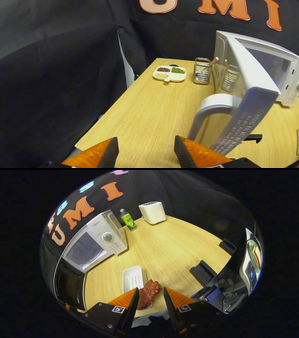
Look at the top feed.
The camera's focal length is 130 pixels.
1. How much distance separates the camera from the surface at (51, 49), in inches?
about 19.7 in
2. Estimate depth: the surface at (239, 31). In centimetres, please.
about 65.7 cm
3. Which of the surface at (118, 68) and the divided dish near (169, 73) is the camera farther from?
the surface at (118, 68)
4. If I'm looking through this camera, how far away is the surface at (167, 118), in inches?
about 15.4 in
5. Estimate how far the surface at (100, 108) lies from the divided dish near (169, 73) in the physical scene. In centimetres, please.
about 71.9 cm
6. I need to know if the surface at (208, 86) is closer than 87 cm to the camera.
yes
